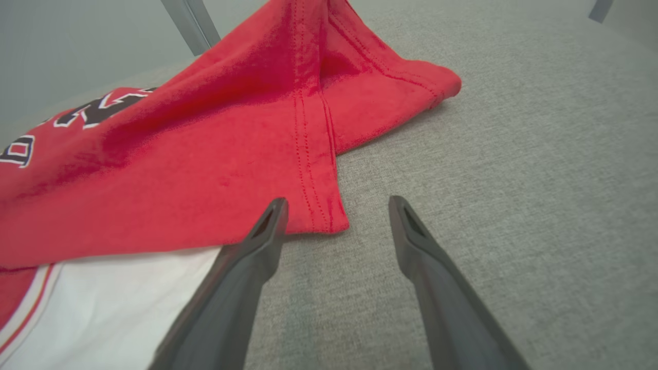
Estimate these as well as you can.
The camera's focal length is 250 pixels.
Compute the depth of the white sleeve near [119, 308] in camera coordinates. Reply in plain English.
11.0 centimetres or so.
For the log: distance between the white sleeve near [119, 308] and the surface at [329, 335]? Reply in plain English.
About 9.5 centimetres apart.
How far does the camera sit from the surface at [323, 321]? Reply in plain English.
It's about 10.5 centimetres away.
